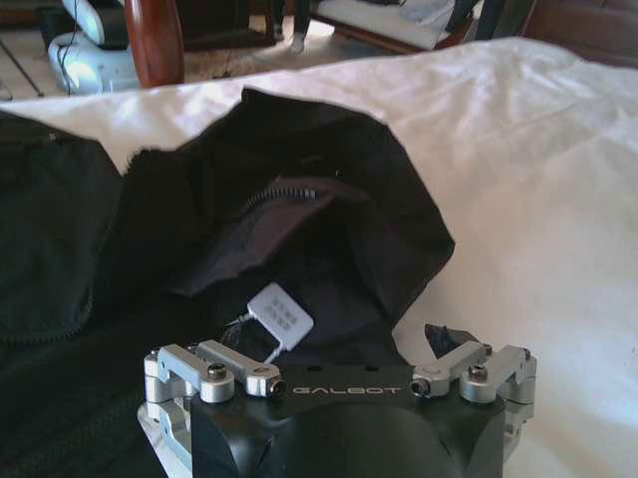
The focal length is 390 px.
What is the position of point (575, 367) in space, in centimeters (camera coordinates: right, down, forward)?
(21.2, 10.2, 31.3)

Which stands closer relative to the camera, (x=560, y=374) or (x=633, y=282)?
(x=560, y=374)

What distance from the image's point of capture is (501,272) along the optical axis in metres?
0.408

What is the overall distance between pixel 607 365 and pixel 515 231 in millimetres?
194

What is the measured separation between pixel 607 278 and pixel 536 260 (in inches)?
2.70

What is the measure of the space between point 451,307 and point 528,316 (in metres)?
0.070

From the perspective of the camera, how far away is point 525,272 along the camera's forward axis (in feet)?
1.342

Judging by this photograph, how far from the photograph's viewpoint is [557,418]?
0.278 m

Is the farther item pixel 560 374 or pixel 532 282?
pixel 532 282

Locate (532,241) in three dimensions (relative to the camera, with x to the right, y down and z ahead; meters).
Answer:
(0.258, 0.000, 0.457)

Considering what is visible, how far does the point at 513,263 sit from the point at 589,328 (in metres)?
0.097

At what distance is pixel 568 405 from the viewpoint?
0.286 m

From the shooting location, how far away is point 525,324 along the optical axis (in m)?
0.350

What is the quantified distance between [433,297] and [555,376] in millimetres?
117

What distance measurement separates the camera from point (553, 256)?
434 mm

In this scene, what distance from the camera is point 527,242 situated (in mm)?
455

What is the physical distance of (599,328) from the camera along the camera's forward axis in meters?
0.347

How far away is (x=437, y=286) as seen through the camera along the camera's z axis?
388 mm

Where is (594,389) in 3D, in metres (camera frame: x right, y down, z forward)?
(0.216, 0.114, 0.297)

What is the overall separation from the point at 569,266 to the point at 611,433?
7.71 inches
